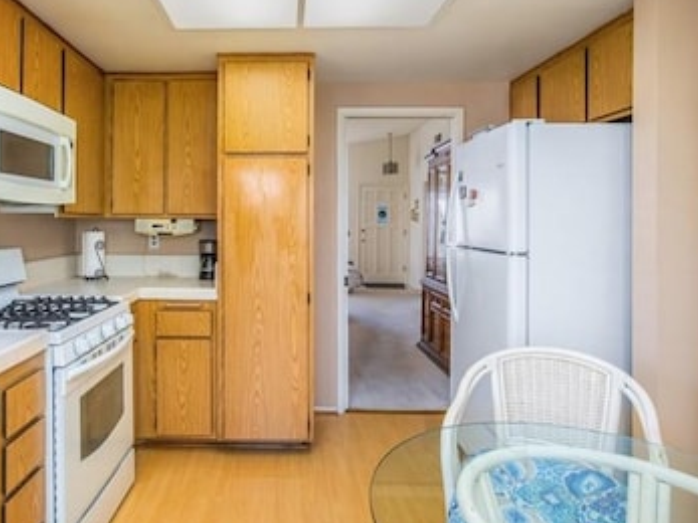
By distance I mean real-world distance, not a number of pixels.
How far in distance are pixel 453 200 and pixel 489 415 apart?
3.92 ft

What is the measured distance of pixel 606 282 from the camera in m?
2.47

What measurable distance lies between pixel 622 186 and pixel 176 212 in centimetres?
235

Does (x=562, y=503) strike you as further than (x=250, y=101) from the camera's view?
No

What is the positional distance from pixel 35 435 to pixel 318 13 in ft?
6.66

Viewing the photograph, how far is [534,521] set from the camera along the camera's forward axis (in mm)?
1520

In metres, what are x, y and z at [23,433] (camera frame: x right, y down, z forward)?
(-1.05, 0.55, 1.48)

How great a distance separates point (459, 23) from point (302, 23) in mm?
735

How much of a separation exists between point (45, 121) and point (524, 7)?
7.02 feet

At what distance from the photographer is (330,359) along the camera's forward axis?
11.8 feet

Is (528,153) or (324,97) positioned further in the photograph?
(324,97)

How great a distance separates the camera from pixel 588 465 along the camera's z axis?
1595 millimetres

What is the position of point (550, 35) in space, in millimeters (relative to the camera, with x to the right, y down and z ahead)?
(971, -1147, 2713)

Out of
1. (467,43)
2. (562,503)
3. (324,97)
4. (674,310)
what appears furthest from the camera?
(324,97)

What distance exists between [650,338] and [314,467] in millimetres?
1680

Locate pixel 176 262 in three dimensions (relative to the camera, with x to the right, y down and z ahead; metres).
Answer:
(-1.22, 0.00, 3.36)

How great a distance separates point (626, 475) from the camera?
1.59m

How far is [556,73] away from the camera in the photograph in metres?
3.04

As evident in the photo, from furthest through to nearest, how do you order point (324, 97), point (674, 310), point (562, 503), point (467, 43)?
point (324, 97) > point (467, 43) > point (674, 310) > point (562, 503)

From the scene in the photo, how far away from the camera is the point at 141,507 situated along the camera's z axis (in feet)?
7.38

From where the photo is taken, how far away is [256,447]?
2.94 m

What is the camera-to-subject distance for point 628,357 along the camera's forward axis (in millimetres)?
2512

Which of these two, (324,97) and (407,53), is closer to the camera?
(407,53)
